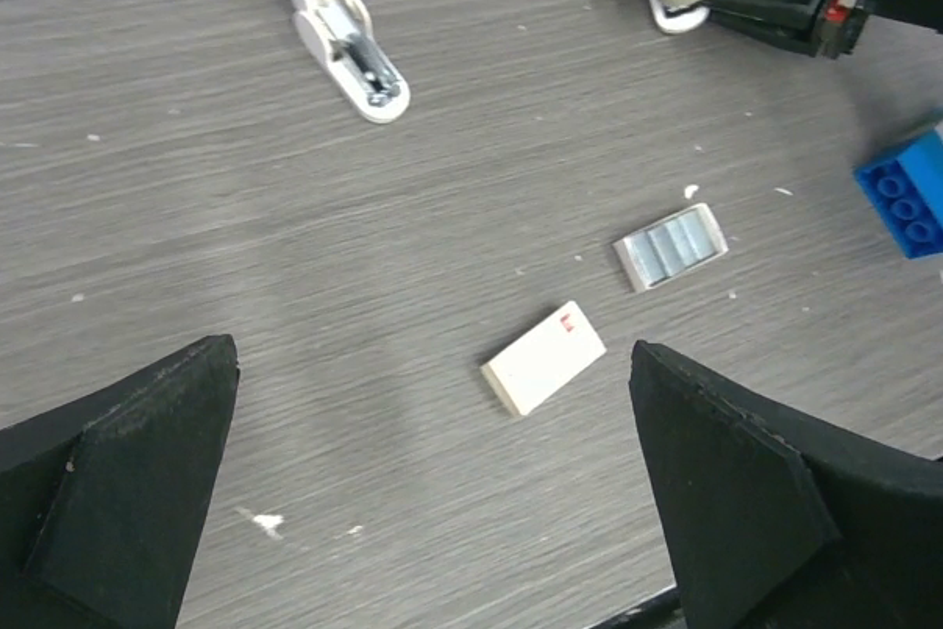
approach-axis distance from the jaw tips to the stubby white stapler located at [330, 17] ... 214 millimetres.
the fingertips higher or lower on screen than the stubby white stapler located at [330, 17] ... Lower.
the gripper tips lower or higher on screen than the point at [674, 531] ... Higher.
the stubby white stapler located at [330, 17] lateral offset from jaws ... Left 50 millimetres.
